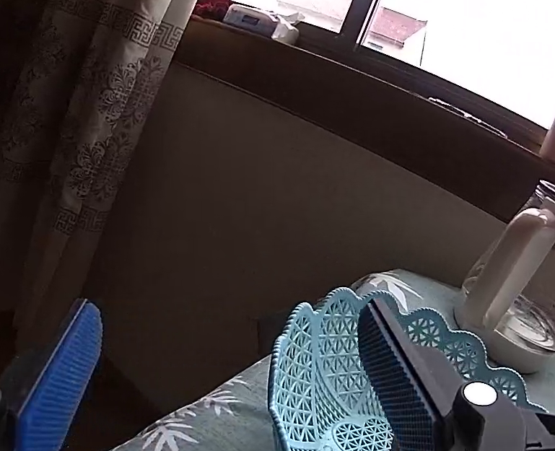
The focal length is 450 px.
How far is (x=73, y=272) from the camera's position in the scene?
882 millimetres

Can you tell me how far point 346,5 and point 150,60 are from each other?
0.416 metres

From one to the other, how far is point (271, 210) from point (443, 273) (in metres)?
0.324

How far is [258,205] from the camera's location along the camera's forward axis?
0.816 meters

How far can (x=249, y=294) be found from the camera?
2.752 feet

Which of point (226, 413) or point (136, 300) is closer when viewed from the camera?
point (226, 413)

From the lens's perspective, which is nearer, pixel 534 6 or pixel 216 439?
pixel 216 439

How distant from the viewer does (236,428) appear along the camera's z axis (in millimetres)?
215

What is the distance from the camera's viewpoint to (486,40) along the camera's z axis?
0.753 metres

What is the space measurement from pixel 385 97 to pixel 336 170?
148mm

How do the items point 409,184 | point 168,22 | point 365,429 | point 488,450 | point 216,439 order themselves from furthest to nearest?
point 168,22
point 409,184
point 365,429
point 216,439
point 488,450

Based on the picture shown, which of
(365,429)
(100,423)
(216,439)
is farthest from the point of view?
(100,423)

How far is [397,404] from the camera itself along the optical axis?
9.1 cm

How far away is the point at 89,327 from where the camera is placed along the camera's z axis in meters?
0.103

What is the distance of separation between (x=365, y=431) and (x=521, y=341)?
27.7 centimetres

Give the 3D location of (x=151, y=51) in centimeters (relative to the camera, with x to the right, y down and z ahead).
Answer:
(-23.5, -32.9, 77.2)

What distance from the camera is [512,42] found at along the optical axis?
0.730m

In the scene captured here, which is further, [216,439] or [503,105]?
[503,105]

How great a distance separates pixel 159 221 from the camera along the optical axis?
924mm

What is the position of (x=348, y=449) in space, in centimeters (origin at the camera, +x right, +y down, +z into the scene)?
(4.3, 12.6, 22.6)

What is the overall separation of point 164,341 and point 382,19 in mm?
843

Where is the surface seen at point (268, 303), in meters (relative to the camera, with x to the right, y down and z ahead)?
(-0.016, 0.145, 0.822)

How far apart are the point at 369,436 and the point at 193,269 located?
27.23 inches
